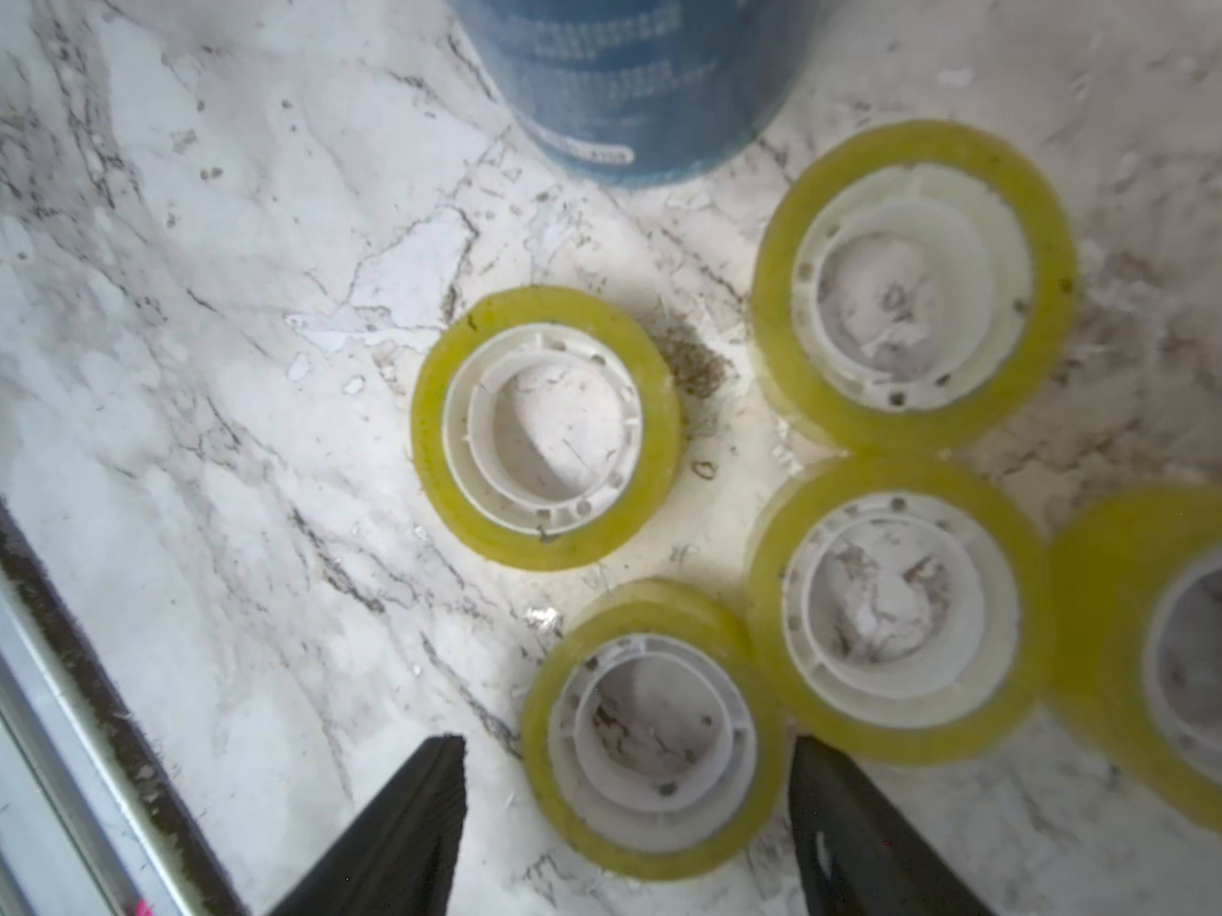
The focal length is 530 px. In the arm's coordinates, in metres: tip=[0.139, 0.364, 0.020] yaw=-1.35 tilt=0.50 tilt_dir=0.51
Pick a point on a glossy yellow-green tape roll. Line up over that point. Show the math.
Glossy yellow-green tape roll: at (653, 728)
Going straight down, the gripper lands at: (623, 745)
Error right in the image ≈ 0.006 m
Error up in the image ≈ 0.002 m
Image right, in the arm's axes = (cos(yaw), sin(yaw)) = (cos(-1.35), sin(-1.35)) = (0.219, -0.976)
Image up, in the arm's axes = (-sin(yaw), cos(yaw)) = (0.976, 0.219)
Move = error right × image right + error up × image up = 0.006 × (0.219, -0.976) + 0.002 × (0.976, 0.219) = (0.003, -0.005) m
New position = tip + move = (0.139, 0.364) + (0.003, -0.005) = (0.142, 0.359) m
Length of the move = √(0.003² + (-0.005)²) = 0.006 m
Lined up before moving (within 0.02 m)? 0.006 < 0.02, so yes
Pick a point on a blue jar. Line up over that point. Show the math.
Blue jar: at (643, 87)
Going straight down, the gripper lands at: (623, 745)
Error right in the image ≈ 0.006 m
Error up in the image ≈ 0.102 m
Image right, in the arm's axes = (cos(yaw), sin(yaw)) = (cos(-1.35), sin(-1.35)) = (0.219, -0.976)
Image up, in the arm's axes = (-sin(yaw), cos(yaw)) = (0.976, 0.219)
Move = error right × image right + error up × image up = 0.006 × (0.219, -0.976) + 0.102 × (0.976, 0.219) = (0.101, 0.016) m
New position = tip + move = (0.139, 0.364) + (0.101, 0.016) = (0.240, 0.380) m
Length of the move = √(0.101² + 0.016²) = 0.102 m
Lined up before moving (within 0.02 m)? 0.102 ≥ 0.02, so no
